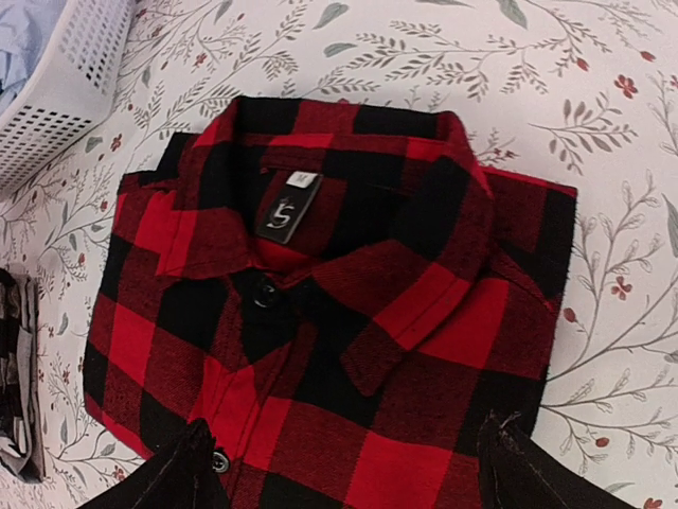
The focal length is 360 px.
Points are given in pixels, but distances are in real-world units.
[INFO] point x=134, y=129 to point x=443, y=100 dist: 255 mm
[INFO] point x=354, y=273 depth from viewpoint: 134 mm
[INFO] point x=543, y=174 depth value: 166 mm
[INFO] point x=443, y=100 depth from viewpoint: 191 mm
[INFO] point x=147, y=230 camera range: 185 mm
